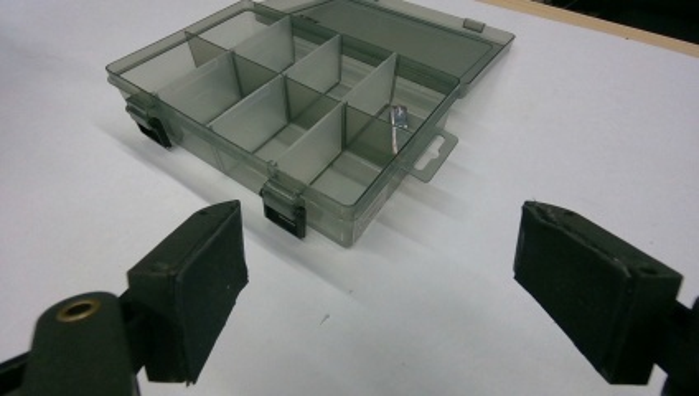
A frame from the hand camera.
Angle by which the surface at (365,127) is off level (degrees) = 88
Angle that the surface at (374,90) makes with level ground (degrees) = 89
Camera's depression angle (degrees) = 52
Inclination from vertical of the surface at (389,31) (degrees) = 89
